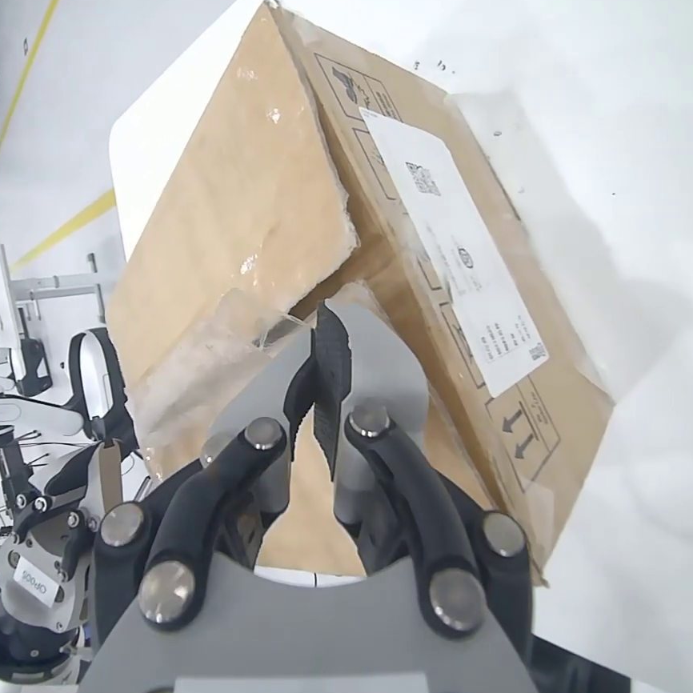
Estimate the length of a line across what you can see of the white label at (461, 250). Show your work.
Real span ~ 13.0 cm
Endpoints: (402, 122), (521, 378)
Span in pixels = sqrt((521 - 402)**2 + (378 - 122)**2) = 282 px
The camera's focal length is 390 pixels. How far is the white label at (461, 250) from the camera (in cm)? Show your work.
Depth = focal length * real span / span in pixels = 390 * 13.0 / 282 = 18.0 cm
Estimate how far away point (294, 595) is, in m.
0.06
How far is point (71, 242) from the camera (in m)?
2.83
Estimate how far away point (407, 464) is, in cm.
7.3
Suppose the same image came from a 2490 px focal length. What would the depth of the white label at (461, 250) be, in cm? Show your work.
Depth = focal length * real span / span in pixels = 2490 * 13.0 / 282 = 114.8 cm
